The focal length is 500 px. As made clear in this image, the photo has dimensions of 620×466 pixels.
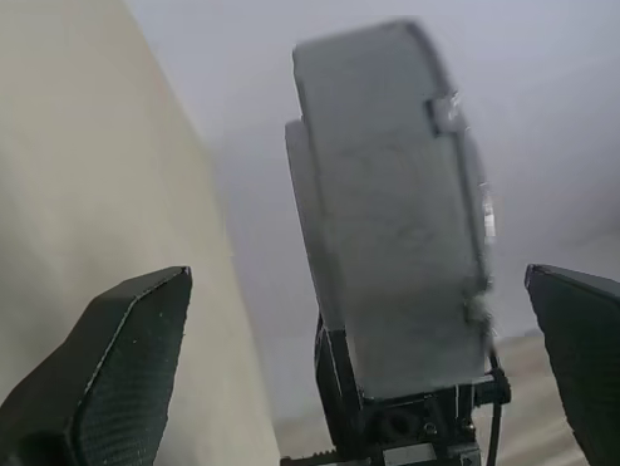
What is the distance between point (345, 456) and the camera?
0.195 meters

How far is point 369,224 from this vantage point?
0.092 m

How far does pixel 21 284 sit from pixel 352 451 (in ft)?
0.476

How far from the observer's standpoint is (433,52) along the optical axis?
103mm

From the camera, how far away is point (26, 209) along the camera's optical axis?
0.720ft

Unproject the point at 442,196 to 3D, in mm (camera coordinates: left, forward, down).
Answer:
(-24, 91, -7)

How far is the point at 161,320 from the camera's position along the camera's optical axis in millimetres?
86

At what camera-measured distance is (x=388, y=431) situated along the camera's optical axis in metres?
0.184

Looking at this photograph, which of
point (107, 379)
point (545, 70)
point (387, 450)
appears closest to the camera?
point (107, 379)

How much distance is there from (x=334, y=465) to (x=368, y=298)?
5.23 inches

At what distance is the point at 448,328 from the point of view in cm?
9.5

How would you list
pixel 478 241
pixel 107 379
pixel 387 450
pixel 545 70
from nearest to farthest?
pixel 107 379 < pixel 478 241 < pixel 387 450 < pixel 545 70

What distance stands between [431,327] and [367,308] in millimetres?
13

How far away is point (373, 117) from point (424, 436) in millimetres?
136

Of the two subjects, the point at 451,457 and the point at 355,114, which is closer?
the point at 355,114

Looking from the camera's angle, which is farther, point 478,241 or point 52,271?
point 52,271

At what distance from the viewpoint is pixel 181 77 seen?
0.728 m

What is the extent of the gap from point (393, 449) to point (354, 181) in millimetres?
130

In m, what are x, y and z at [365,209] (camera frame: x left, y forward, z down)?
(-0.010, 0.092, -0.004)

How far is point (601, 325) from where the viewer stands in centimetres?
7.7

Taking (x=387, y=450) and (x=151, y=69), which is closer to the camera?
(x=387, y=450)

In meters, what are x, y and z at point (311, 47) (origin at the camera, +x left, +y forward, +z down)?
(0.000, 0.109, -0.041)
